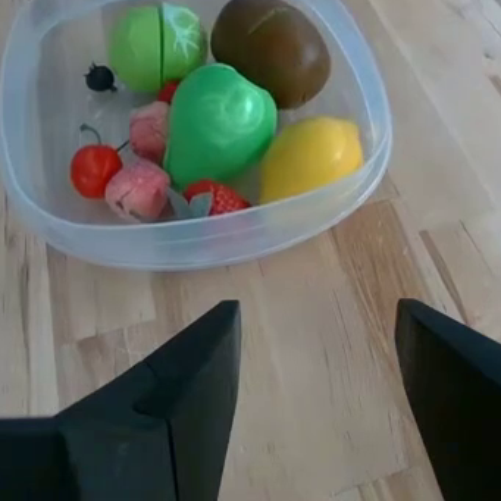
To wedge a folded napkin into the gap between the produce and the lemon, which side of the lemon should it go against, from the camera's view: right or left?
left
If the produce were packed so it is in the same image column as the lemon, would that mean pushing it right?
yes
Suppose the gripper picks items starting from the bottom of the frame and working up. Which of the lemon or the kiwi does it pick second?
the kiwi
